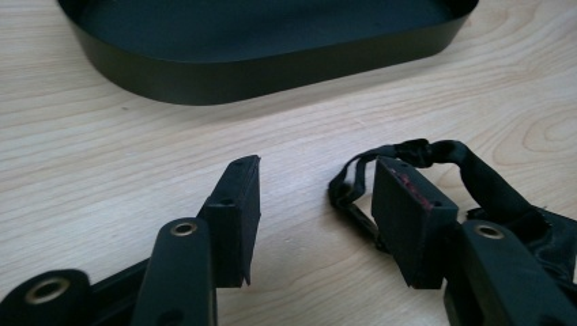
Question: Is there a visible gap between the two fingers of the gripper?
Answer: Yes, there is.

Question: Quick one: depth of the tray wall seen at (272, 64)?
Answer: 15.8 cm

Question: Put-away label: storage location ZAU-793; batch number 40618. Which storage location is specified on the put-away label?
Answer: ZAU-793

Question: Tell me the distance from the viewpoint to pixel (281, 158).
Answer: 15.5 cm

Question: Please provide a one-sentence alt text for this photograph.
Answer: A gripper is positioned above a wood-grain surface on which a strap and a tray are resting.

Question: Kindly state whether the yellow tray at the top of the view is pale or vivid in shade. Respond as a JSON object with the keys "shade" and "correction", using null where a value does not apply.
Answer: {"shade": null, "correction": "The tray is not yellow; it is black or very dark."}

